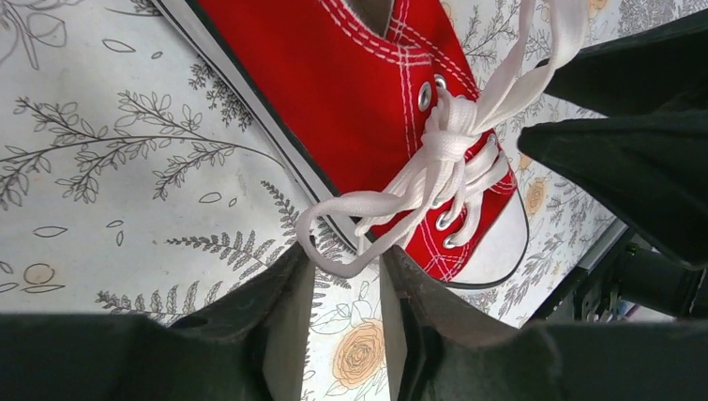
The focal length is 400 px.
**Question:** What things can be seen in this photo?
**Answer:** A red shoe, white laces, dark gripper fingers, a surface with a plant pattern

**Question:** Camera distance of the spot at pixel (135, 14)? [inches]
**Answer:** 5.1 inches.

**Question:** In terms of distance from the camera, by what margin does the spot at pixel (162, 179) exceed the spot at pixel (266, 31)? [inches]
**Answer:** 1.1 inches.

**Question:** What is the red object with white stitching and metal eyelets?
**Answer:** It is a red sneaker with white laces.

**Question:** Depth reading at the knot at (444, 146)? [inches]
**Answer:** 5.2 inches.

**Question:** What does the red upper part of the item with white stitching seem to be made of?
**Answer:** Canvas or similar fabric

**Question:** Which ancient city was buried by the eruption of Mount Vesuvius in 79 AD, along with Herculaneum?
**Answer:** Pompeii was buried by that eruption.

